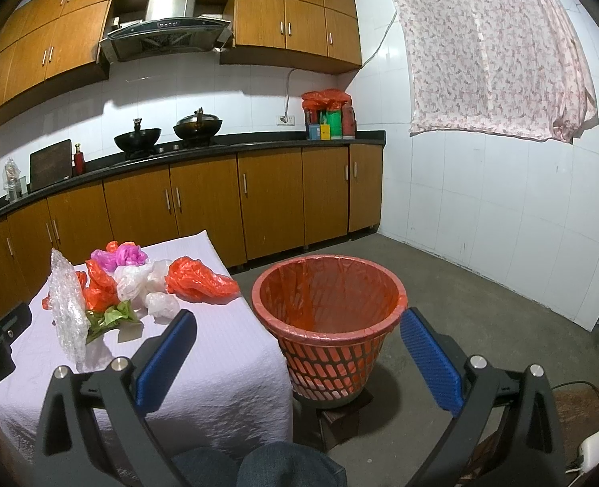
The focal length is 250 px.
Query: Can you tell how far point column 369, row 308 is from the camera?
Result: About 50.7cm from the camera.
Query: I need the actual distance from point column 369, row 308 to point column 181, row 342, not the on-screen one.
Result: approx 47.5cm
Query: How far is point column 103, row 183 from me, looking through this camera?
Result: It's about 91.4cm away.
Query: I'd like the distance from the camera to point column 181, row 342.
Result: Estimated at 8.8cm.
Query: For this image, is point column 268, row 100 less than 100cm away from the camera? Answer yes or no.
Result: No.
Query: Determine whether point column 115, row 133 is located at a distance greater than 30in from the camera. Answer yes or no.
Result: Yes.
